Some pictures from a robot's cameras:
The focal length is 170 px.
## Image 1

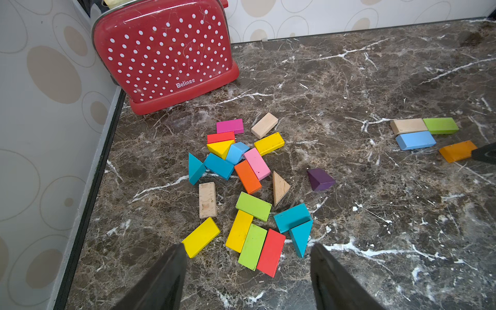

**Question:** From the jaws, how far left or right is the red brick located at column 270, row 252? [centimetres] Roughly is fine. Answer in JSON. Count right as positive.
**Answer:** {"right_cm": 4}

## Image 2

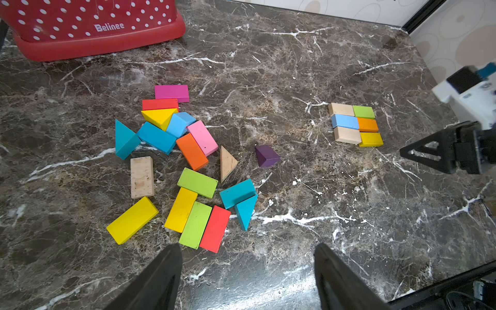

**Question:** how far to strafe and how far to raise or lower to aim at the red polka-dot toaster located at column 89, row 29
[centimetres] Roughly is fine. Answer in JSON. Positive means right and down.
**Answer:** {"right_cm": -27, "down_cm": -13}

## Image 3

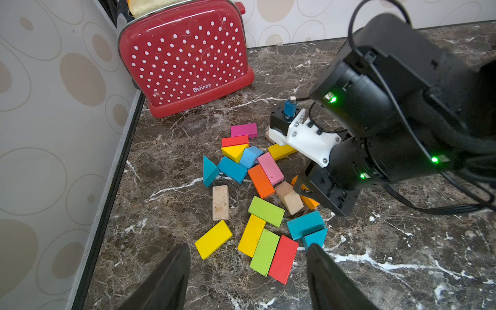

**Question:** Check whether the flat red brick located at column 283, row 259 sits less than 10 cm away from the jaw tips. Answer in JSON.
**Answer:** {"value": false}

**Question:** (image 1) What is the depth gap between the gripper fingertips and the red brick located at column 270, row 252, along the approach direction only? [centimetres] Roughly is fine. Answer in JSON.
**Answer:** {"value_cm": 12}

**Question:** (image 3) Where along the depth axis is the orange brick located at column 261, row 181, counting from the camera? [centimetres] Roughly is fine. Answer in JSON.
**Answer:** {"value_cm": 34}

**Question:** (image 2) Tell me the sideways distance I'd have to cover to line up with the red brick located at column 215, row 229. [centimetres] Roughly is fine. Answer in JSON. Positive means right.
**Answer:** {"right_cm": -5}

